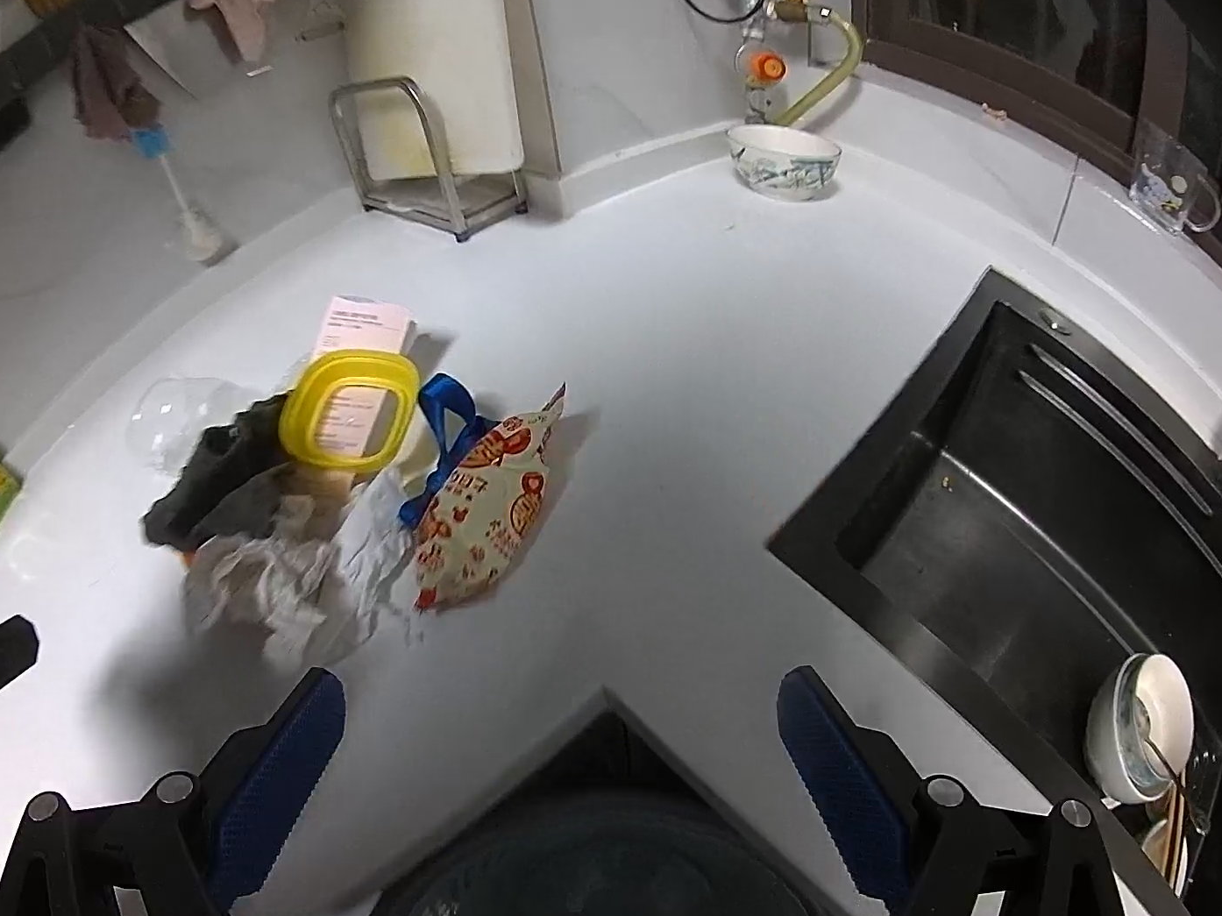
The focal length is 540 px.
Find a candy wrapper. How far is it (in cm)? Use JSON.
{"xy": [472, 526], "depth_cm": 22.6}
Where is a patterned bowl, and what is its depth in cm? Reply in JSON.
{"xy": [779, 162], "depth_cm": 37.4}
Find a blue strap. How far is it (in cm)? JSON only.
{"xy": [444, 395], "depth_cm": 26.3}
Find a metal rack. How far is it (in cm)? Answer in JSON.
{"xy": [463, 205], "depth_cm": 41.9}
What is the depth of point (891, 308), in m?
0.32
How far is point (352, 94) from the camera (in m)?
0.39
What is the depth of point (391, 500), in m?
0.25
